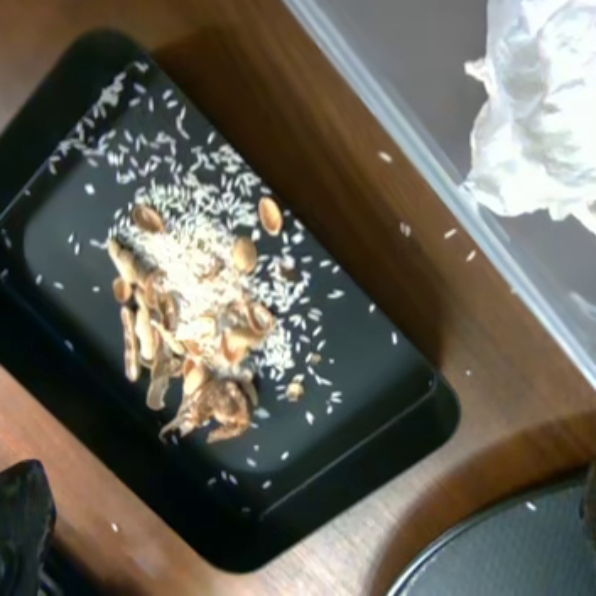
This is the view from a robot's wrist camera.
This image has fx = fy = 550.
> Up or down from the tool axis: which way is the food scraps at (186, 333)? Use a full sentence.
In the tool frame, the vertical direction toward the food scraps at (186, 333) is down.
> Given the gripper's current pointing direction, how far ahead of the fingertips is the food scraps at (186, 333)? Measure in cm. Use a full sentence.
The gripper's remaining advance to be level with the food scraps at (186, 333) is 20.8 centimetres.
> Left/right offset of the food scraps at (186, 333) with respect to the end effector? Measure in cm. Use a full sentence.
The side-to-side move that centers the gripper on the food scraps at (186, 333) is 8.0 centimetres left.
